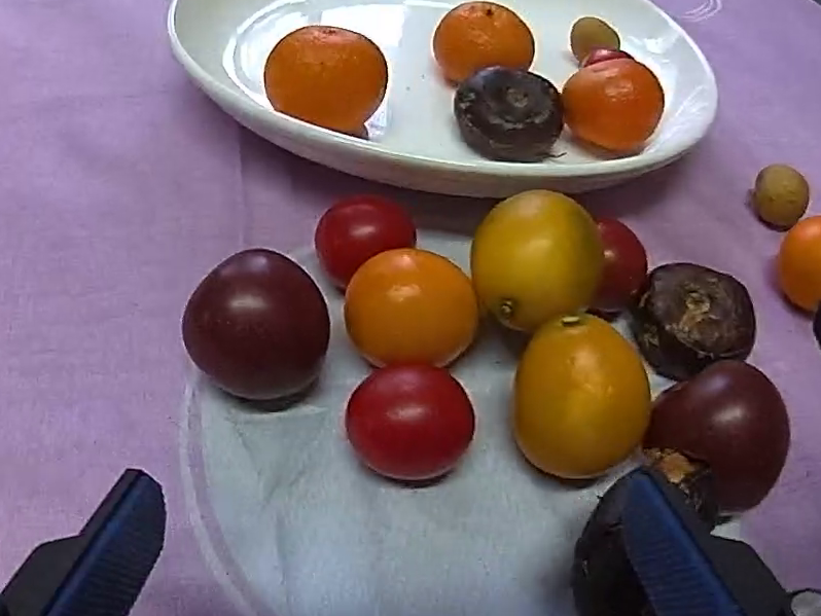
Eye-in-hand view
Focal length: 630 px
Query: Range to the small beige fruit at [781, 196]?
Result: The camera is 23.0 cm from the small beige fruit at [781, 196].
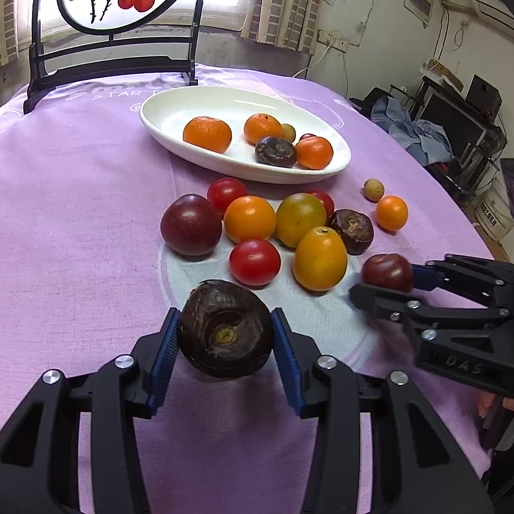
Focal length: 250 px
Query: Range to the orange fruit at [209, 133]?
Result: The camera is 20.3 cm from the orange fruit at [209, 133].
